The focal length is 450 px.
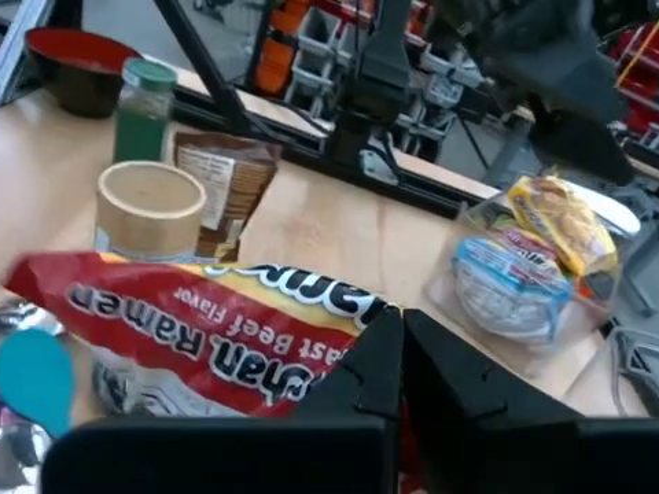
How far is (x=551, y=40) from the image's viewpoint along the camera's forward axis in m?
0.239

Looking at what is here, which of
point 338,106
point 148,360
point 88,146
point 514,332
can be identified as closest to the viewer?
point 148,360

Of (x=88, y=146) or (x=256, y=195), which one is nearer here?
(x=256, y=195)

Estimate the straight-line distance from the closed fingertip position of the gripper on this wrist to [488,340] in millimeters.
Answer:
358

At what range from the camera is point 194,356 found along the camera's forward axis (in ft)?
0.395

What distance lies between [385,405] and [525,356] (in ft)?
1.341

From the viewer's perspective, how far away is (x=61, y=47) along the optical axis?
50.8cm

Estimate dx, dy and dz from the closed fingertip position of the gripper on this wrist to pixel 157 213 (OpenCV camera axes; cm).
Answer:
(-11.1, -3.8, 13.9)

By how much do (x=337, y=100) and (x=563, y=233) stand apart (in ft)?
1.044

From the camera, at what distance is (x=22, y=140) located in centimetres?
44.4

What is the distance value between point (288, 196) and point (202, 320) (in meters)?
0.423

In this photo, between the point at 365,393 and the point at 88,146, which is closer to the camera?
the point at 365,393

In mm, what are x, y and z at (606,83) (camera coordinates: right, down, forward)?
(143, -85, 220)

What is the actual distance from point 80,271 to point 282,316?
0.060 meters

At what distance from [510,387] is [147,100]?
41.9 cm

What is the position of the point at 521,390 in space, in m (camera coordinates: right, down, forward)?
(0.028, 0.021, 0.063)

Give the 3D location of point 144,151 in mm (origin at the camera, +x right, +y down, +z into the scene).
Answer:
(-176, -91, 436)

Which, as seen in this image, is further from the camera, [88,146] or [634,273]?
[634,273]

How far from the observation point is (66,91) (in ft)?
1.578

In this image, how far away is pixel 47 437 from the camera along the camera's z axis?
0.234 metres

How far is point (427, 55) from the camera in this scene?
6.721 ft

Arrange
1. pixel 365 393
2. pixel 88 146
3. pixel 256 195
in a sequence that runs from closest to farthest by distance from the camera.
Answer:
pixel 365 393 → pixel 256 195 → pixel 88 146

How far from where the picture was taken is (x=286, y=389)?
115 millimetres

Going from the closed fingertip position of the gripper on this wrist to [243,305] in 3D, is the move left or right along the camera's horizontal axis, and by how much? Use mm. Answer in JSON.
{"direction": "left", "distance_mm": 40}

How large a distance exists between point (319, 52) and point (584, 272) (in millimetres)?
1982

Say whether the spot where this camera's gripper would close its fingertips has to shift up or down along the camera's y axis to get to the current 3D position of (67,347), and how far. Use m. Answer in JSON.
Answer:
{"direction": "down", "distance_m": 0.044}

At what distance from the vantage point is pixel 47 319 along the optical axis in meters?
0.288
